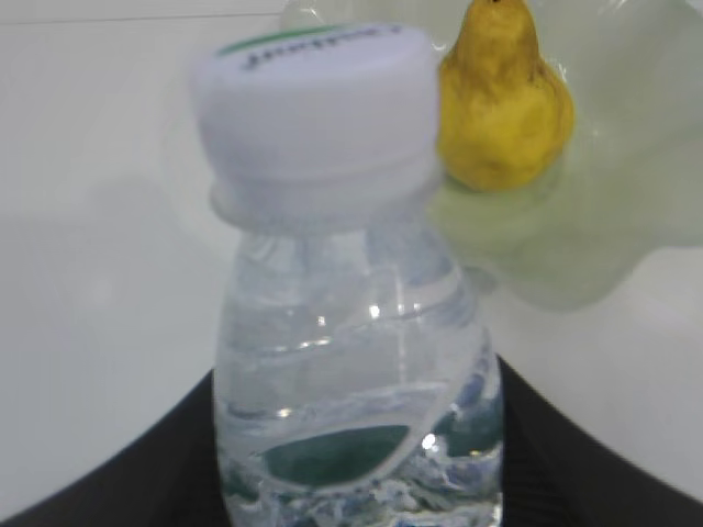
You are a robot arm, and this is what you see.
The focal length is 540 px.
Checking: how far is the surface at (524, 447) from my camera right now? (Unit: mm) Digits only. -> 82
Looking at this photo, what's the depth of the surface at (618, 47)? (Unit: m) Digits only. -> 0.291
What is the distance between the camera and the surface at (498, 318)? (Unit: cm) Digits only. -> 25.9
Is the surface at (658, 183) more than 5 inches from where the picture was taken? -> Yep.
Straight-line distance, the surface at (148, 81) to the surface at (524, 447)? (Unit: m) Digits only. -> 0.309
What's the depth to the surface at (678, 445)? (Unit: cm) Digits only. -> 23.4
